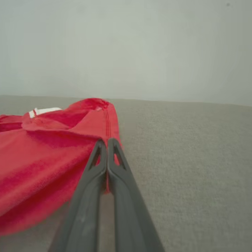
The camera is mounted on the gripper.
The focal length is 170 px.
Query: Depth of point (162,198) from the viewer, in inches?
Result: 7.4in, roughly.
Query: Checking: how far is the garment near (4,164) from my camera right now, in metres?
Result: That's 0.175m.
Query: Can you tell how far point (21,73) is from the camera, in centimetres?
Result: Close to 57.1cm.
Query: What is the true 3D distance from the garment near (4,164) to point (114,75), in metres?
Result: They're about 0.435m apart.
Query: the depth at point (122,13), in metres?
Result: Looks like 0.469m.
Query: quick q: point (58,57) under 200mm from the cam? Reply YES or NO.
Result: NO
